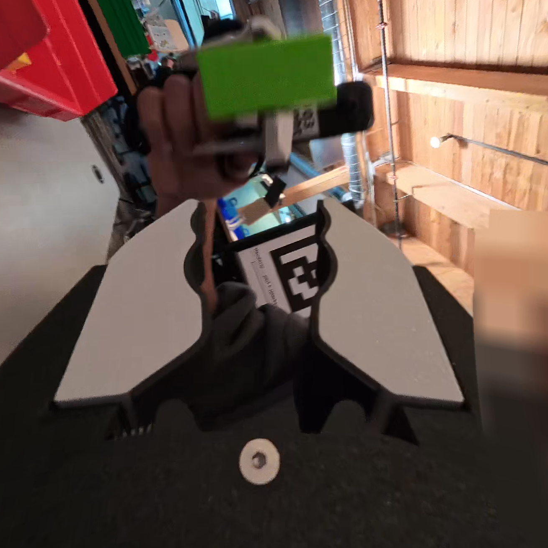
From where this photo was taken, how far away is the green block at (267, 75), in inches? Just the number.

5.2

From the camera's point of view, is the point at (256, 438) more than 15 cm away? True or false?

true

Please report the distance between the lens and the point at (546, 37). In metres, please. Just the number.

2.236

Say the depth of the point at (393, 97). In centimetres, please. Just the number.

401.1

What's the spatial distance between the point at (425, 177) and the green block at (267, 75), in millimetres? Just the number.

4360

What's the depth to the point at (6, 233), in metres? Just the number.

0.265

